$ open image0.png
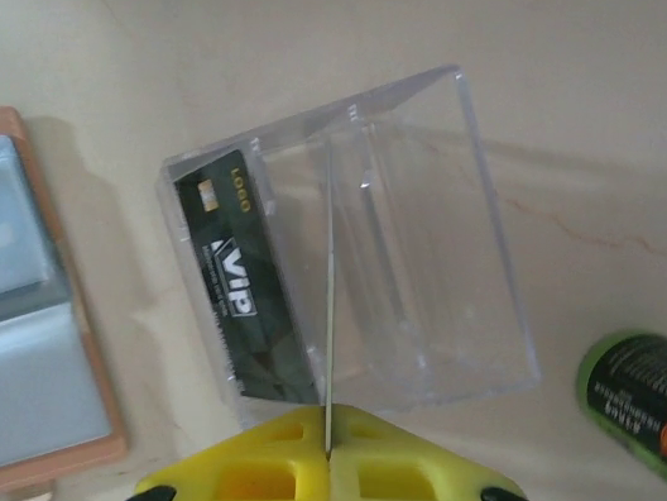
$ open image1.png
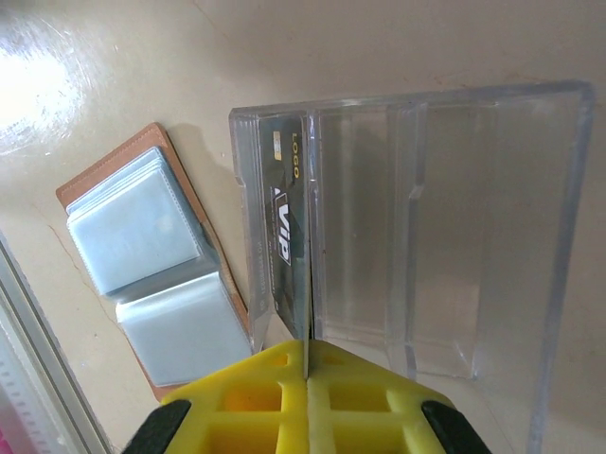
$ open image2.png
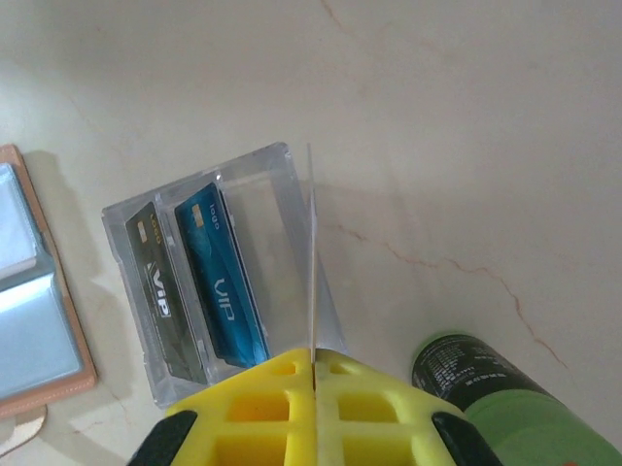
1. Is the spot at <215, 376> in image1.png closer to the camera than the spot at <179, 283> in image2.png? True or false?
true
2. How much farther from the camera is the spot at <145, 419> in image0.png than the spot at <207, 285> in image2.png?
28 mm
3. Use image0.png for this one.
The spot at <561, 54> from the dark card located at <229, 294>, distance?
166 mm
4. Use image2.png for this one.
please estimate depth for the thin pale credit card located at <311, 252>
222 mm
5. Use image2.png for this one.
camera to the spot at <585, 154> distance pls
209 mm
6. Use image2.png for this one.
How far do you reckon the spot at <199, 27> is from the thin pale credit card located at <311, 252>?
151 mm
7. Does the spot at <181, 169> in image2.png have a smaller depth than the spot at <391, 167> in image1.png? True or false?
false
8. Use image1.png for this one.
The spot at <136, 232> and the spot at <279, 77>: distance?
119 mm
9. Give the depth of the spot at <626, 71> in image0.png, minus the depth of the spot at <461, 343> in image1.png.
47 mm
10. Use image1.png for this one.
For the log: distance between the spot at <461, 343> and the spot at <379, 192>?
75 mm
